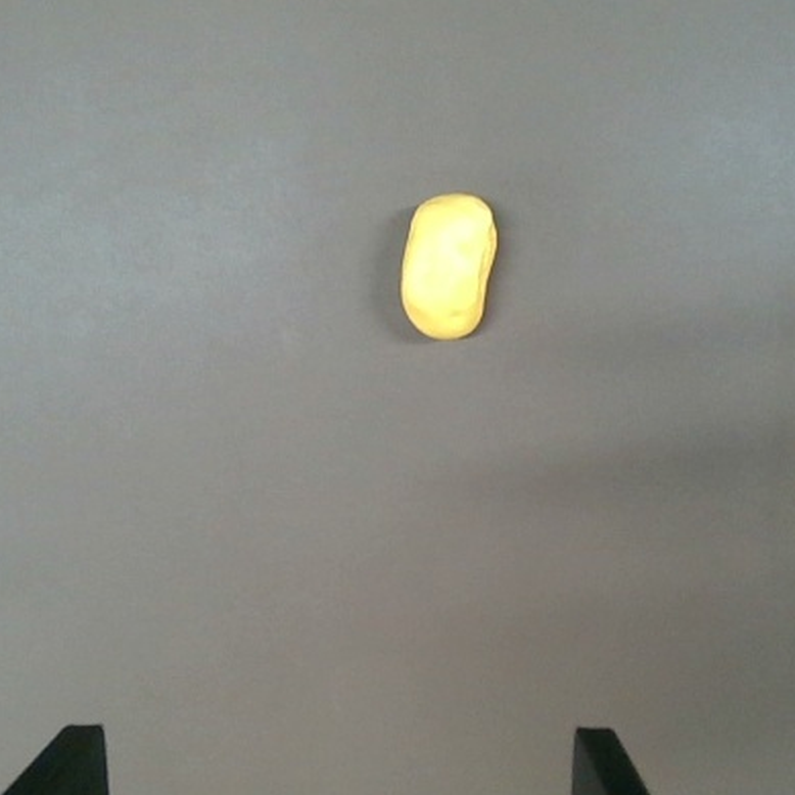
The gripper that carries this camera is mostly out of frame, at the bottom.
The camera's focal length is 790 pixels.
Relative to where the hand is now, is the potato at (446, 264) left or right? Right, judging by the image.
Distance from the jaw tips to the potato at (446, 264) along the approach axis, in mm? 354 millimetres from the fingertips.
